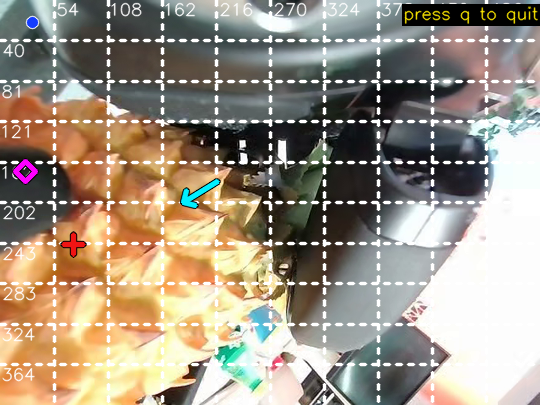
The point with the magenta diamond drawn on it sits 56 millimeters from the camera.
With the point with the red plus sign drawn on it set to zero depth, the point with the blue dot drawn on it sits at 102 millimeters.
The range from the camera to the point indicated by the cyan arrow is 77 millimeters.
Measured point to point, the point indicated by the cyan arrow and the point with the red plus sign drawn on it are 29 millimeters apart.
